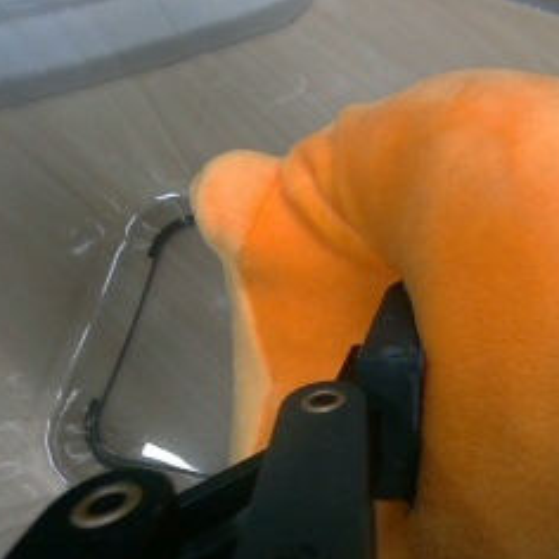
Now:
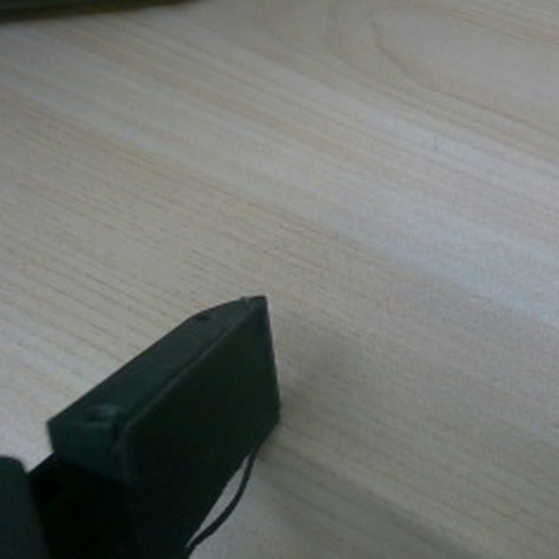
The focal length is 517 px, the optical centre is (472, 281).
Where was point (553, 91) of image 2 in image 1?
out of view
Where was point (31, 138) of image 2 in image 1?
out of view
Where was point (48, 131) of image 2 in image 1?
out of view
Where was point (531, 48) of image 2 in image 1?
out of view
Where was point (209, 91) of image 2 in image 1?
out of view
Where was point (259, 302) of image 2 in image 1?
on the gripper
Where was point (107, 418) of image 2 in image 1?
on the gripper
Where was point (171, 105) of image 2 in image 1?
out of view
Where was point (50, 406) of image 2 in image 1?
out of view
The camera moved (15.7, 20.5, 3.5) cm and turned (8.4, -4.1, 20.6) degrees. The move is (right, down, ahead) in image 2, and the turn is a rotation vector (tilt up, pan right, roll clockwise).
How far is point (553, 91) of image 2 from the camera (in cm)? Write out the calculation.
In image 1: out of view, so can't triangulate
Depth ≈ 13.7 cm
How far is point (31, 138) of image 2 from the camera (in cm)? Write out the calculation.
In image 1: out of view, so can't triangulate
Depth ≈ 13.0 cm
